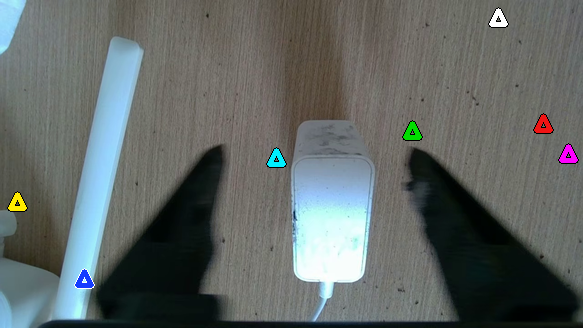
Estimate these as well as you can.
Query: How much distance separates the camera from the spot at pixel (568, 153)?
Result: 15.5 cm.
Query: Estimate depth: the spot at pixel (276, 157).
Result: 16.9 cm.
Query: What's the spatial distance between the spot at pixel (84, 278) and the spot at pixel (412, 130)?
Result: 20.9 cm.
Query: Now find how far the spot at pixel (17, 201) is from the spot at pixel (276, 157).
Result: 16.6 cm.
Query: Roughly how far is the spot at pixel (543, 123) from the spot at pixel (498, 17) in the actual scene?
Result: 6.1 cm.
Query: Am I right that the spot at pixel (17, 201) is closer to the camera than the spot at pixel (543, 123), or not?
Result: No.
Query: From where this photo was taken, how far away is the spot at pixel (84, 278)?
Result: 17.6 cm.
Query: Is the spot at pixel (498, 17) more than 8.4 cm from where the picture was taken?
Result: Yes.
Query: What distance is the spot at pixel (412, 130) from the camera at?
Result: 16.2 cm.
